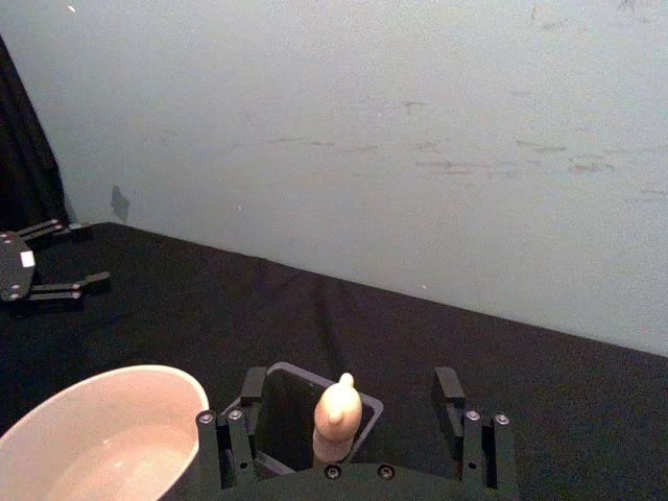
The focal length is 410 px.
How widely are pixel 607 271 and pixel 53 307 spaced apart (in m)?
0.485

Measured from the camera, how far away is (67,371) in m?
0.420

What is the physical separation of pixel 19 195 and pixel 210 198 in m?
0.508

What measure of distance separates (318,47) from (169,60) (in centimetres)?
25.1

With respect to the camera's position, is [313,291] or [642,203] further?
[313,291]

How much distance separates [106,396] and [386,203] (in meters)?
0.327

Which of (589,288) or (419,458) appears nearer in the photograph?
(419,458)

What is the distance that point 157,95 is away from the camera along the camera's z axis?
61.1 centimetres

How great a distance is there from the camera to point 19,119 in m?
0.819

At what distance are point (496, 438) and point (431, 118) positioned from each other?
0.339 metres

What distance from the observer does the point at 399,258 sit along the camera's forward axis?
49.2 centimetres

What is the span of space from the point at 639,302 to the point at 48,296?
20.06 inches

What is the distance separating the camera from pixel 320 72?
448mm

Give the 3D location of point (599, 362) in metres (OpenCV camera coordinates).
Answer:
(0.238, 0.099, 0.361)

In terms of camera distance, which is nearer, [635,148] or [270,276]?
[635,148]

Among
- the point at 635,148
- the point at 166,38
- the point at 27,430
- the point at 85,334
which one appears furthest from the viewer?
the point at 166,38

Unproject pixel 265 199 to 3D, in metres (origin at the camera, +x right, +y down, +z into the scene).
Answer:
(-0.092, -0.071, 0.574)

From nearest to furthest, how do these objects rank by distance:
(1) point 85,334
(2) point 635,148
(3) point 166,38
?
(2) point 635,148 → (1) point 85,334 → (3) point 166,38

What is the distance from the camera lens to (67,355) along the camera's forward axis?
444 mm

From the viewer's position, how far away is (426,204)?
0.444 m

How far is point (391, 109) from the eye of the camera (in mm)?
421

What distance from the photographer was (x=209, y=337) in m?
0.453

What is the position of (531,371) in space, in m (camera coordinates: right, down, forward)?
(0.177, 0.107, 0.362)
